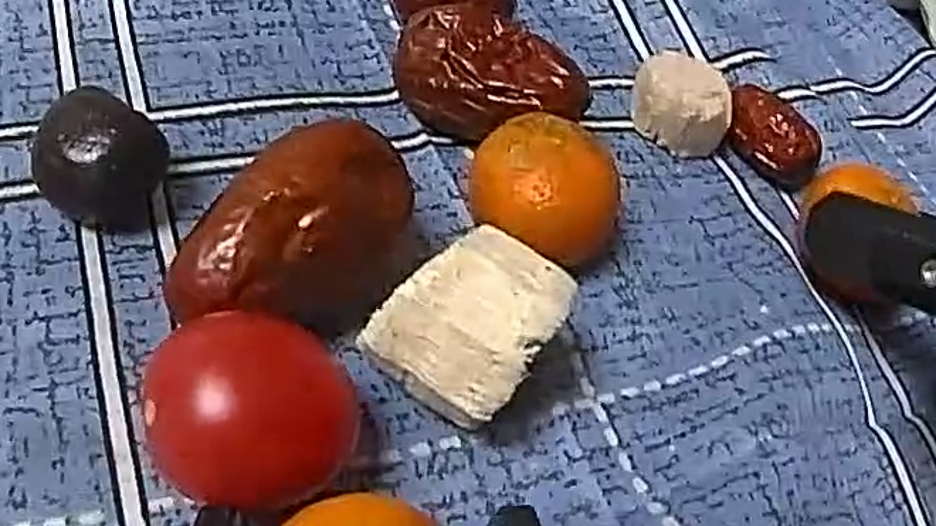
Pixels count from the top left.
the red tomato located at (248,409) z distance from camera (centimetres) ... 11.6
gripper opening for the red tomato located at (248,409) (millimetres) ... 31
